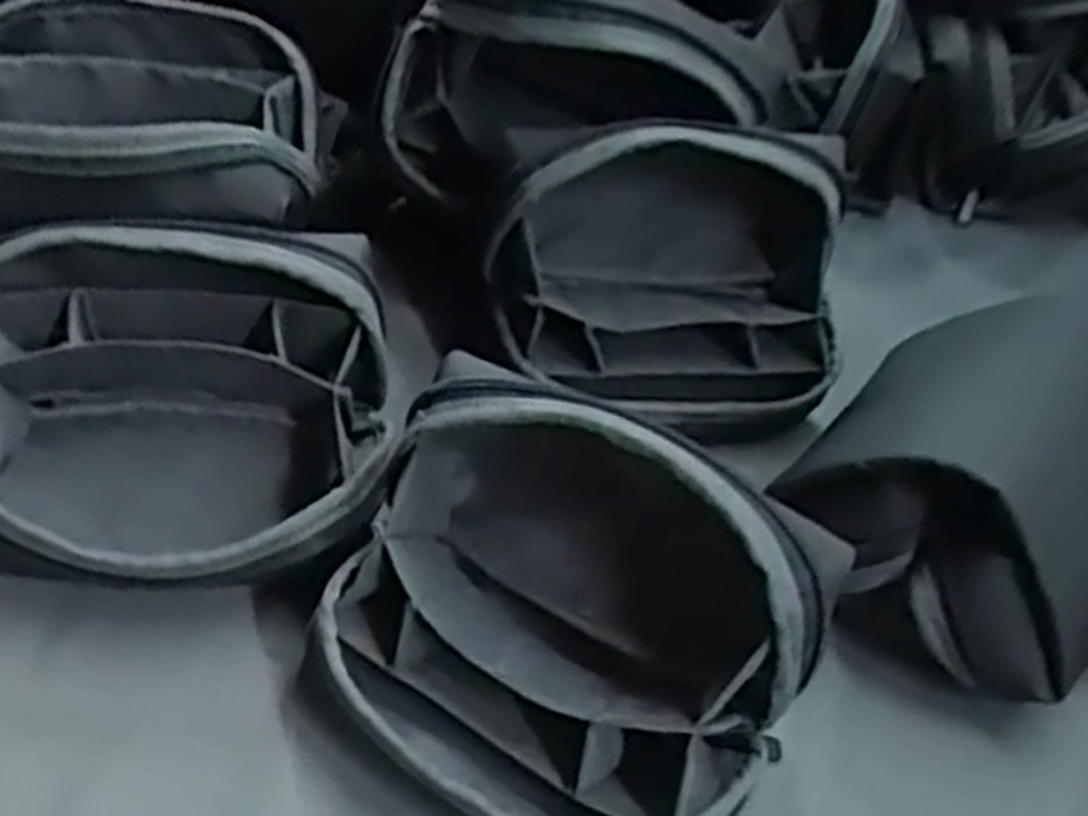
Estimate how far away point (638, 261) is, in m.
0.506
